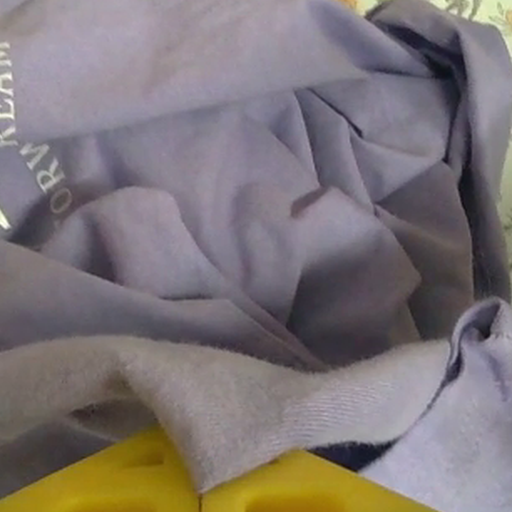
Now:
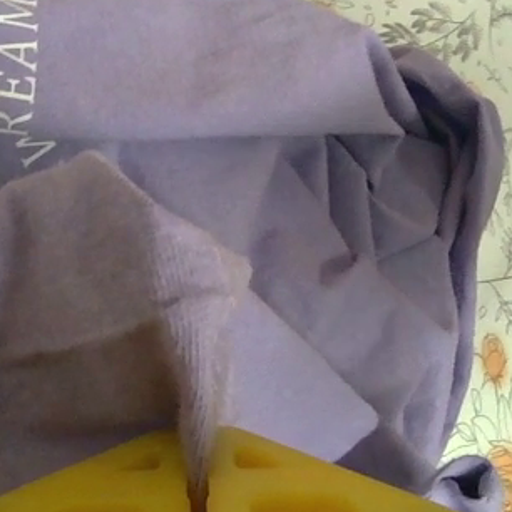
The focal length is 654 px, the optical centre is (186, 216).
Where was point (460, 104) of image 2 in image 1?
[446, 38]
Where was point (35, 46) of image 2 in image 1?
[10, 76]
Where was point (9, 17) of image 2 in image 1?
out of view
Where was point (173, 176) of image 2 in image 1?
[144, 154]
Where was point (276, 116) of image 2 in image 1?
[224, 87]
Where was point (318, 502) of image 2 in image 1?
on the gripper
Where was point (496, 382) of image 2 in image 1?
out of view
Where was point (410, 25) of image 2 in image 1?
out of view
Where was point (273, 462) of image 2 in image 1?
on the gripper
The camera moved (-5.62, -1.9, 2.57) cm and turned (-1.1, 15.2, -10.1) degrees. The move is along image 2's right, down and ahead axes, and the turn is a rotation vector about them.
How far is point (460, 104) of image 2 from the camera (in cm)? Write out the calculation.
Match in image 1: (446, 38)
Lens distortion: small
With the camera's turn undone = (446, 38) rotated by (1.1, -15.2, 10.1) degrees = (288, 68)
Parallax in x = 288 - 460 = -172 px
Pixels from centre = 288 - 186 = 102 px
Depth = (focal length * move right - pixels from centre * move ahead) / parallax = (654 * (-5.62) - 102 * 2.57) / (-172) = (-3675.48 - 262.14) / (-172) = -3937.62 / (-172) = 22.9 cm
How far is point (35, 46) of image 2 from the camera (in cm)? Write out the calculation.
Match in image 1: (10, 76)
Lens distortion: small
With the camera's turn undone = (10, 76) rotated by (1.1, -15.2, 10.1) degrees = (-163, -2)
Parallax in x = -163 - 35 = -198 px
Pixels from centre = -163 - 186 = -349 px
Depth = (focal length * move right - pixels from centre * move ahead) / parallax = (654 * (-5.62) - (-349) * 2.57) / (-198) = (-3675.48 - (-896.93)) / (-198) = -2778.55 / (-198) = 14.0 cm
